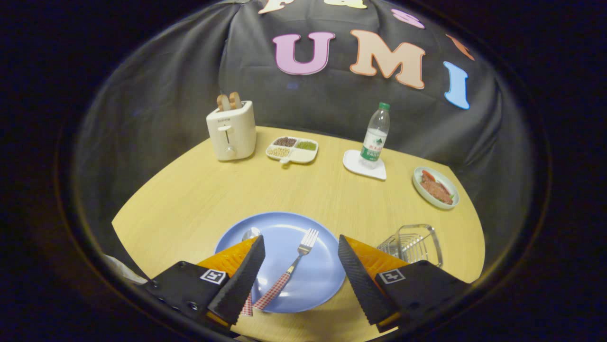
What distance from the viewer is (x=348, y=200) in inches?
13.57

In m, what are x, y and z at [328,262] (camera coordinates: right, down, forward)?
(0.034, 0.156, 0.212)

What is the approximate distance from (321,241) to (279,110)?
0.685 metres

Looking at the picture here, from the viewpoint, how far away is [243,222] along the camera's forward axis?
0.250 metres

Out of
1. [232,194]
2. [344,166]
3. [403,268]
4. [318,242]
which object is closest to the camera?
[403,268]

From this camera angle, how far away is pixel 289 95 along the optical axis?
626mm

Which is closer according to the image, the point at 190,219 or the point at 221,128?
the point at 190,219

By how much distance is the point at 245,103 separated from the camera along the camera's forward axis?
1.490ft

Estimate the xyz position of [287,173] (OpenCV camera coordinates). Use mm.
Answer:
(-53, -13, 415)

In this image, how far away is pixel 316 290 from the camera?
0.553ft

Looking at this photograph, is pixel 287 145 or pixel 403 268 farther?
pixel 287 145

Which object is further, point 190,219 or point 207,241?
point 190,219

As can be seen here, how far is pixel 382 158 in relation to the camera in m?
0.507

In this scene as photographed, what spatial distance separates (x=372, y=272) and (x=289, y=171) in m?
0.366

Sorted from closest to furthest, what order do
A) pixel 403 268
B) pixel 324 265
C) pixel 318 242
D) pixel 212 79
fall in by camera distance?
pixel 403 268 < pixel 324 265 < pixel 318 242 < pixel 212 79

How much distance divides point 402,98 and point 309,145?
1.553ft

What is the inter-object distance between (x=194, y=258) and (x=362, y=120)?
2.501 feet

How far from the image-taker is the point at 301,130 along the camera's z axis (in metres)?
0.721

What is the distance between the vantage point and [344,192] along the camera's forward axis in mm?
364

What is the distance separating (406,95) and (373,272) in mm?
713

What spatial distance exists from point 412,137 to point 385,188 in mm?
404

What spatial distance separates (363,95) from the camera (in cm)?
53.5

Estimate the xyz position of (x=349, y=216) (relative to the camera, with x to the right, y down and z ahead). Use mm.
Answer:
(88, 95, 307)
